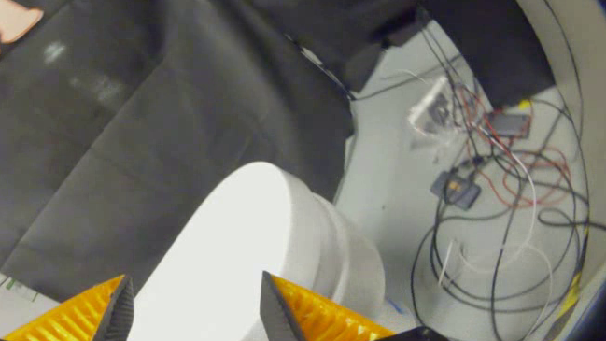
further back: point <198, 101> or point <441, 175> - point <198, 101>
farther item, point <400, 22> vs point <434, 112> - point <400, 22>
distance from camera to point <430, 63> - 89.6 cm
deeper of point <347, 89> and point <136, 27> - point <347, 89>
